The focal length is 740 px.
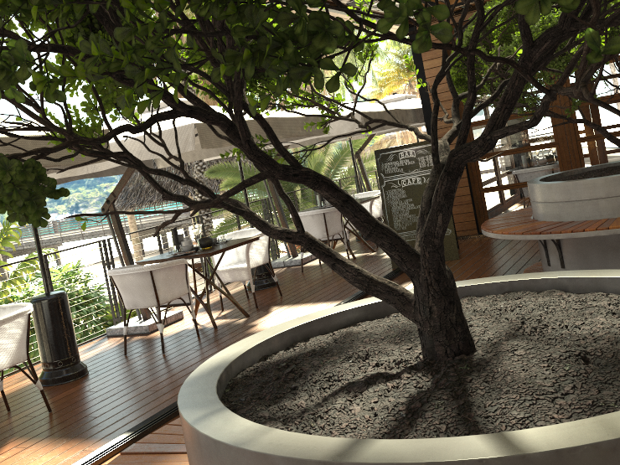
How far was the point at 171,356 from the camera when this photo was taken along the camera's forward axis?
632 cm

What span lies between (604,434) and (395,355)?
757 mm

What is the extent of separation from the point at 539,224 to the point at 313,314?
4.13 m

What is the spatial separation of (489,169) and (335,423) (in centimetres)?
871

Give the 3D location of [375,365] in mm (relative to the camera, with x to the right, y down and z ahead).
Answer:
(174, 354, 2023)

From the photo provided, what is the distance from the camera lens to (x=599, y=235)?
5.63 m

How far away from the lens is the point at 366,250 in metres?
10.8

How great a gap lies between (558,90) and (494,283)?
1.57 meters

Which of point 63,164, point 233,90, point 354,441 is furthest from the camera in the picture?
point 63,164

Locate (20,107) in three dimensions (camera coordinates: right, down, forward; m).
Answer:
(-0.57, -0.24, 1.42)

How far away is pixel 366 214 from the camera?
6.37ft

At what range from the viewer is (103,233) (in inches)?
1668

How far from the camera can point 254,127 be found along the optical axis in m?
6.52

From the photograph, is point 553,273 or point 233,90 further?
point 553,273

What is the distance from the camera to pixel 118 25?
65.3 inches

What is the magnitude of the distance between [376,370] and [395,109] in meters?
8.02

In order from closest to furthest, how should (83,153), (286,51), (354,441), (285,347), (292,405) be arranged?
(286,51) < (354,441) < (292,405) < (83,153) < (285,347)

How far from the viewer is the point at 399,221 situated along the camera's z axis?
346 inches

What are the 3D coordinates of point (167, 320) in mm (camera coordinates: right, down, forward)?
(-1482, 915, 7752)

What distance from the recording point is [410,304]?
200cm

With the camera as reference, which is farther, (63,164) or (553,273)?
(63,164)

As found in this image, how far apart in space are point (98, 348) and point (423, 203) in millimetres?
5733

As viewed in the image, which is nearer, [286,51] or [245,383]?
[286,51]
